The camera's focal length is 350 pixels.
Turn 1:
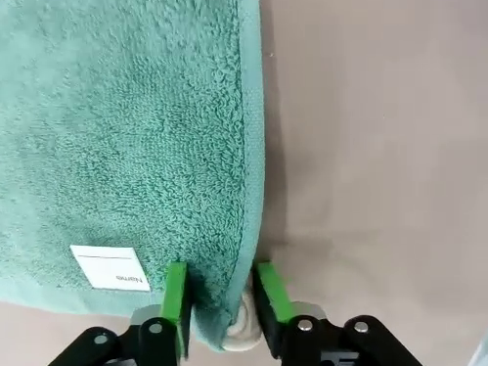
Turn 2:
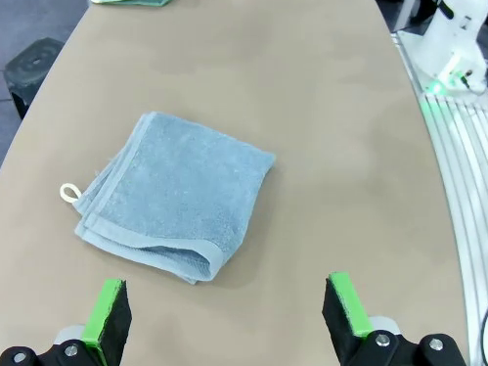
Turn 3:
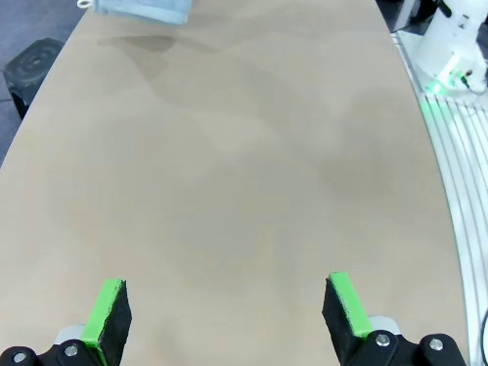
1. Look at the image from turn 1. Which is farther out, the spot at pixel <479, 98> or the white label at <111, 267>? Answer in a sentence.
I'd go with the white label at <111, 267>.
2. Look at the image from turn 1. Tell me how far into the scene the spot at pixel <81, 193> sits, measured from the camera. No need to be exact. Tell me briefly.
Roughly 141 mm.
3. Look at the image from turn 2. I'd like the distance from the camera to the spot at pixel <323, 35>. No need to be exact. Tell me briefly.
Looks like 578 mm.
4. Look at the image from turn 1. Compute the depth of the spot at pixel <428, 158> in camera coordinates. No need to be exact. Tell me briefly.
Roughly 128 mm.
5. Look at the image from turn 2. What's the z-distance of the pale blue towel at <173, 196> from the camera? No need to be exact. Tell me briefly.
Around 390 mm.
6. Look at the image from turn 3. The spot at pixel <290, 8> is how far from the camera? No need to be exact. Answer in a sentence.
I'd say 620 mm.
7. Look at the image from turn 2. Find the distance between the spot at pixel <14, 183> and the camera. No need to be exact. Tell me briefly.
388 mm.
